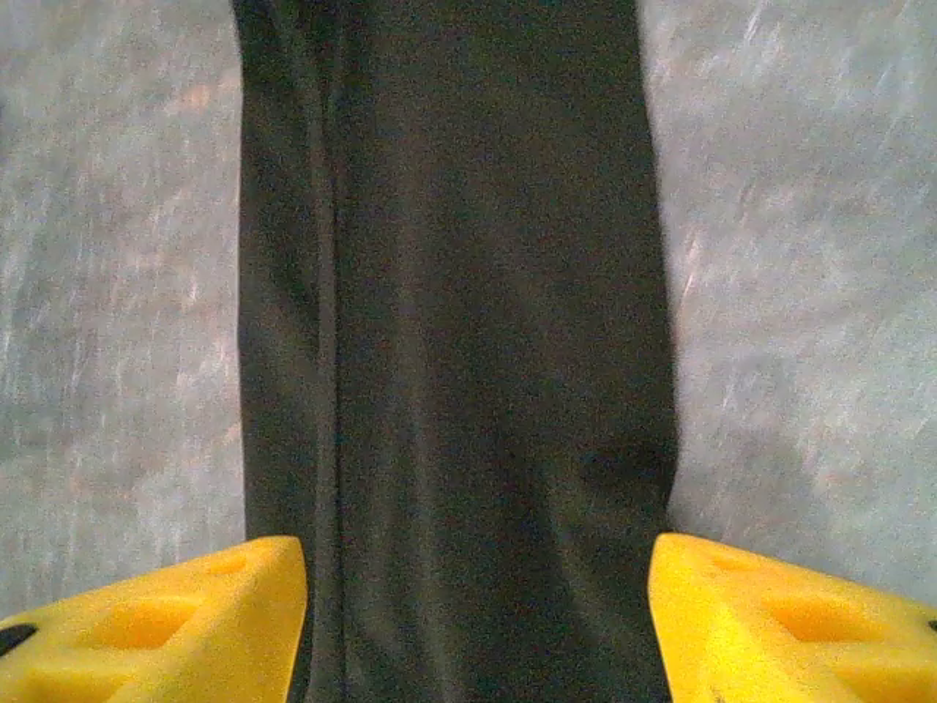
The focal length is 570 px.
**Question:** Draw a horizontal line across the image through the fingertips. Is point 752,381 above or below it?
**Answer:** Above.

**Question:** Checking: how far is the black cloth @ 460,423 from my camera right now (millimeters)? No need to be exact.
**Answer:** Roughly 207 mm.

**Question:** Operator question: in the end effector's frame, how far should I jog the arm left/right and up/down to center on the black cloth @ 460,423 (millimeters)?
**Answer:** 6 mm to the left, 43 mm down.

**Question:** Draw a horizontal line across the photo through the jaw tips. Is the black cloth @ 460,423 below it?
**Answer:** No.

